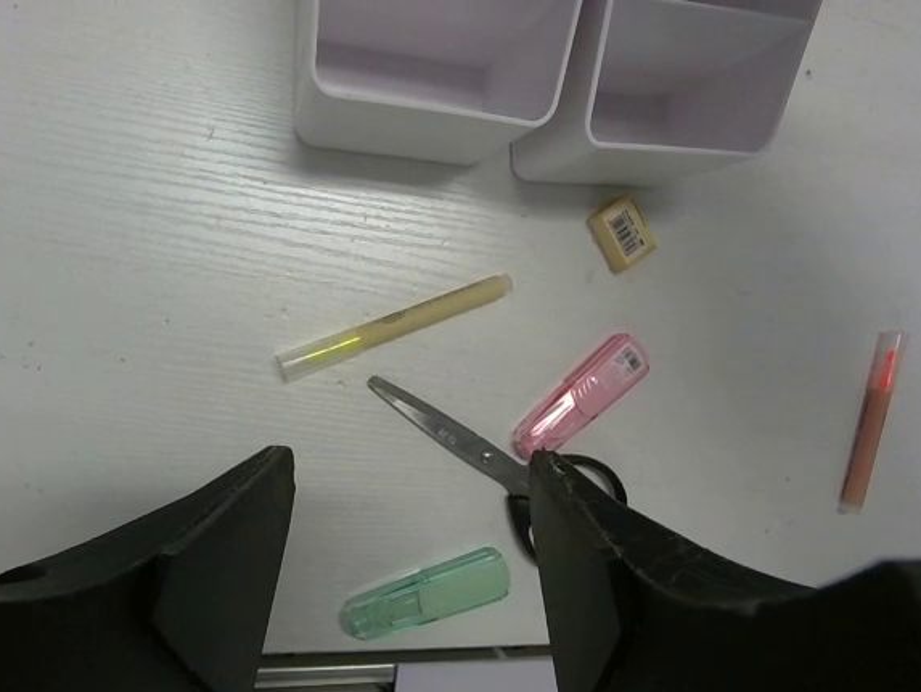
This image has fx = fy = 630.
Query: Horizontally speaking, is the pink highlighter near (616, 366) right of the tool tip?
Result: Yes.
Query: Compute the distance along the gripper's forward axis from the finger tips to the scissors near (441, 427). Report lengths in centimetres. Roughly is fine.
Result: 11 centimetres.
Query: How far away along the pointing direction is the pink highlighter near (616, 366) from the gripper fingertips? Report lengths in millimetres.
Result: 140 millimetres.
